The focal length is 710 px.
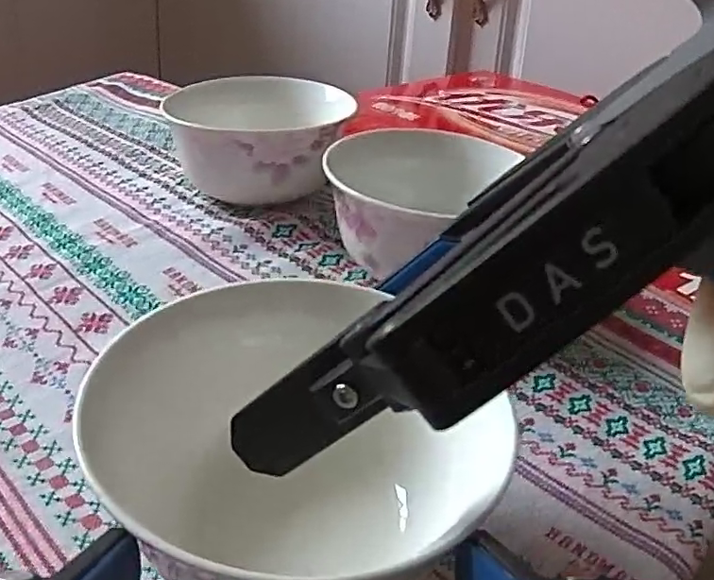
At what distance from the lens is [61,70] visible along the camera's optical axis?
1117 mm

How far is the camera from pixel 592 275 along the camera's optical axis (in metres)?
0.10

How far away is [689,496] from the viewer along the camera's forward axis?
23.1cm

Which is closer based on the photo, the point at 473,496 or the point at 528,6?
the point at 473,496

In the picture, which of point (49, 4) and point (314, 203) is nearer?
point (314, 203)

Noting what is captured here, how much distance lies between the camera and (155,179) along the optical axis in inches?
16.44

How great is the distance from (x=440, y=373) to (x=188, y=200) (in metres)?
0.32

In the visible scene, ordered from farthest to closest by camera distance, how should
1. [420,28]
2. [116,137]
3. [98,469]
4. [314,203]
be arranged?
1. [420,28]
2. [116,137]
3. [314,203]
4. [98,469]

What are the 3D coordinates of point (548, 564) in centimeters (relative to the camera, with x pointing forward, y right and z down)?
(20.3, 6.1, 8.4)

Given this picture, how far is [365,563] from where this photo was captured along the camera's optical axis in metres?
0.17

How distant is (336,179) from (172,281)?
0.09 m

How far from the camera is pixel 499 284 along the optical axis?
9.9 cm

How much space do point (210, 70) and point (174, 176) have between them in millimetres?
851

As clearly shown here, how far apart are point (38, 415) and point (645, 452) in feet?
0.76

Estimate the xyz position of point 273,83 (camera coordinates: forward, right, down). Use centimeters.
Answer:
(43.5, -5.1, -13.2)

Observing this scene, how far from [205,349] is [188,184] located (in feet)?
0.76

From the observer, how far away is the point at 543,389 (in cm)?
27.8

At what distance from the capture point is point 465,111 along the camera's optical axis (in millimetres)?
604

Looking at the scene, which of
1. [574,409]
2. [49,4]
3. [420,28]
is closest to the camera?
[574,409]

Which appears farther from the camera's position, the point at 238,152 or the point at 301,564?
the point at 238,152

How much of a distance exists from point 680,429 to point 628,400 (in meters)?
0.03

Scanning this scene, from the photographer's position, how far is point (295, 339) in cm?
21.6

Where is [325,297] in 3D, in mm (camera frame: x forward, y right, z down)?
(217, -10, 2)
